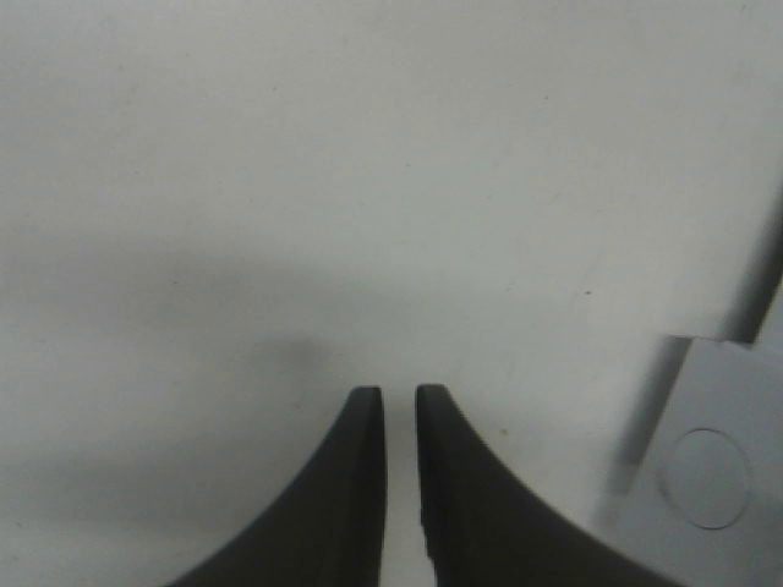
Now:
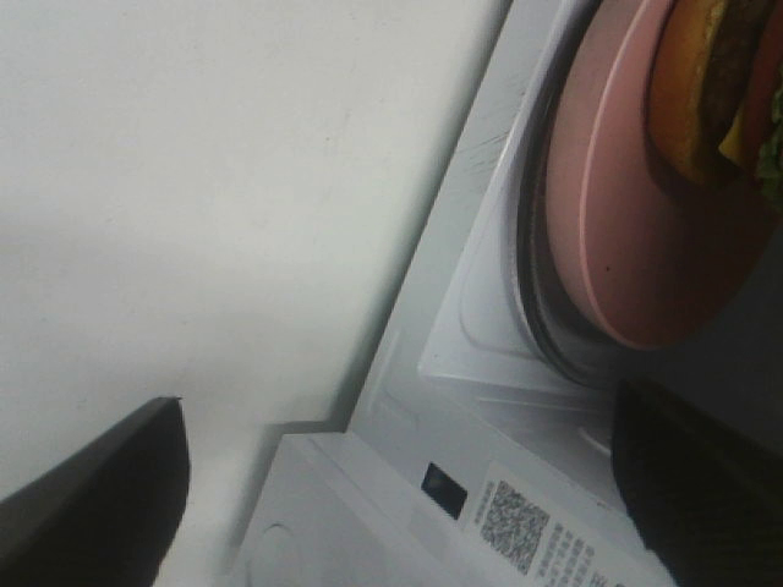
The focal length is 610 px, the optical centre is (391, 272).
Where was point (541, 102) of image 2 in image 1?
out of view
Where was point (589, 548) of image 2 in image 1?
out of view
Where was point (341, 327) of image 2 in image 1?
[744, 230]
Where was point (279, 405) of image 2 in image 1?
[676, 314]
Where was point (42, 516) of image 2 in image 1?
on the gripper
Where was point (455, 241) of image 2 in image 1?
out of view
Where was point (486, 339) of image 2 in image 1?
out of view
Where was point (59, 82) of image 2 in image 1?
out of view
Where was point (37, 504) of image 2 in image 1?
on the gripper
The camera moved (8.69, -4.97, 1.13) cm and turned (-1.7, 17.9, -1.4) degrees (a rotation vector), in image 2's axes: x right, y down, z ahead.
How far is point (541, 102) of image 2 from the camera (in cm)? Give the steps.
Same point in image 1: out of view, so can't triangulate
Depth by eye ~ 25.9 cm
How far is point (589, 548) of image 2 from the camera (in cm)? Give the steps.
Same point in image 1: out of view, so can't triangulate
Depth by eye ~ 16.8 cm
